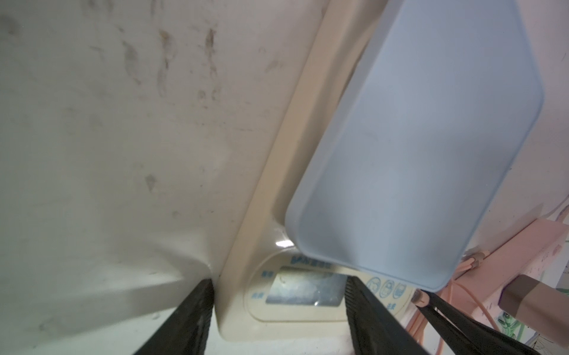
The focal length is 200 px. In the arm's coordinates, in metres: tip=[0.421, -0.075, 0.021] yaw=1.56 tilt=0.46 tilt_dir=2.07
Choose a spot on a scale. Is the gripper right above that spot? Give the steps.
Scale: at (259, 309)
Where the gripper would land: (273, 273)
Offset right in the picture: about -0.011 m
Offset up in the picture: about -0.006 m
Picture right, in the arm's axes = (cos(yaw), sin(yaw)) = (cos(1.56), sin(1.56)) = (0.011, 1.000)
Picture up, in the arm's axes = (-sin(yaw), cos(yaw)) = (-1.000, 0.011)
Move = offset right * picture right + offset up * picture up = -0.011 * (0.011, 1.000) + (-0.006) * (-1.000, 0.011) = (0.006, -0.011) m
Goal = tip + move = (0.421, -0.075) + (0.006, -0.011) = (0.427, -0.086) m
Length of the move = sqrt(0.006^2 + (-0.011)^2) = 0.013 m
Lined up (within 0.02 m)? 0.013 < 0.02, so yes
